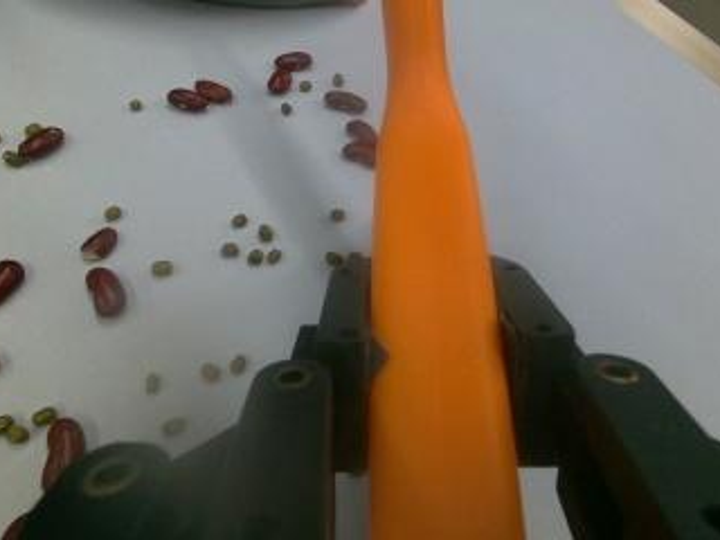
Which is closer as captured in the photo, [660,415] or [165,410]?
[660,415]

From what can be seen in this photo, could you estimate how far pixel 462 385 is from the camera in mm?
74

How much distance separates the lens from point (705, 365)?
16.5cm

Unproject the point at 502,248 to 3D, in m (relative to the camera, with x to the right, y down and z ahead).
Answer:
(0.053, -0.008, 0.178)

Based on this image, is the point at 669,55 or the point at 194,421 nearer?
the point at 194,421

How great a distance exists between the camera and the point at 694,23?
3.671 feet

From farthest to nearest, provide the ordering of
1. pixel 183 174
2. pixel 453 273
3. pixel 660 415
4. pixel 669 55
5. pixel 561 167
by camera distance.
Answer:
pixel 669 55
pixel 561 167
pixel 183 174
pixel 453 273
pixel 660 415

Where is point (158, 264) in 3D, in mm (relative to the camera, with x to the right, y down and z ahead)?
(-60, -2, 149)

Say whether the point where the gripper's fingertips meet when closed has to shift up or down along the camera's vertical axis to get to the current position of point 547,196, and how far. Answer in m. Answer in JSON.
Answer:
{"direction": "up", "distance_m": 0.036}

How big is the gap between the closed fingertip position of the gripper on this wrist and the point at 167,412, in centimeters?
7.2

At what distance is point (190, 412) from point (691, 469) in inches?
4.47

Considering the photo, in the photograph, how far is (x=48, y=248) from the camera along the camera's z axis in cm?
14.9

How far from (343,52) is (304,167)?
79mm

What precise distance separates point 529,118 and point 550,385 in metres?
0.183

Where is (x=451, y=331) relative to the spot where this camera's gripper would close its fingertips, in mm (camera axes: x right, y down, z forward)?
(2, 4, -33)

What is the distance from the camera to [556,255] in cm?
18.1

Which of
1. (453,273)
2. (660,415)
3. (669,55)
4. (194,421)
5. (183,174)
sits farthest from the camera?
(669,55)

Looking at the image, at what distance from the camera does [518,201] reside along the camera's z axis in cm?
19.4

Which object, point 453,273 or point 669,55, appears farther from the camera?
point 669,55

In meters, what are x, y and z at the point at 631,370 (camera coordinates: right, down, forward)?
(0.039, 0.014, 0.068)

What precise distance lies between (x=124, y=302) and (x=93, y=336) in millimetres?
12

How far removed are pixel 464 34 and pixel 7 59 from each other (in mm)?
206

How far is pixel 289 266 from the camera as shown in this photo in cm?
15.9

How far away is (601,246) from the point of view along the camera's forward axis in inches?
7.41

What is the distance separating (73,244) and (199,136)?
0.060m

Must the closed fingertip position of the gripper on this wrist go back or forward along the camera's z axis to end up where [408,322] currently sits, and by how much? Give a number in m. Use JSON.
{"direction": "back", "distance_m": 0.031}

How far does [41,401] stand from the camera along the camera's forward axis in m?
0.125
